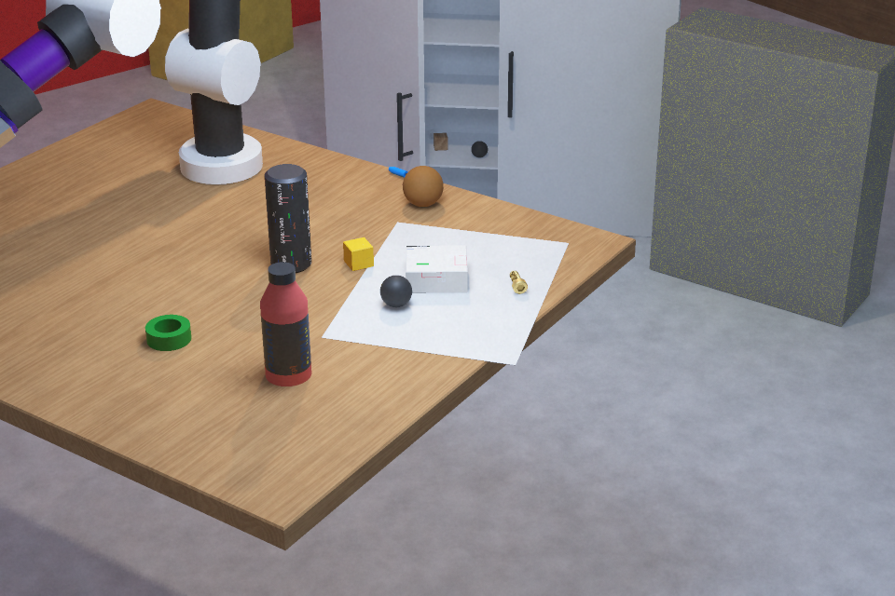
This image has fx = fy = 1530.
Input: camera to the cube at pixel <358, 253> distance pls
A rough figure will do.
Output: Roughly 2.0 metres.
Input: Assess if the box at pixel <436, 268> is at a larger distance from the camera than the point at <325, 90>. Write 1 for yes and 0 for no.
Output: 0
Input: Which is farther out, the point at <300, 157> or the point at <290, 211>?
Output: The point at <300, 157>.
Input: checking depth order, the point at <103, 240> or the bottle at pixel <285, 328> nearer the camera?
Output: The bottle at pixel <285, 328>.
Input: Tell me how far into the scene the point at <838, 370> sits, measured from the camera. A rough figure will do.
Output: Roughly 3.1 metres.
Input: Estimate the camera's range to the point at <196, 176>. A rough figure will do.
Output: Roughly 2.2 metres.
Input: How much is the distance from the bottle at pixel <285, 328> to the box at pixel <436, 268>? A rough figure will do.
Output: Roughly 0.3 metres.
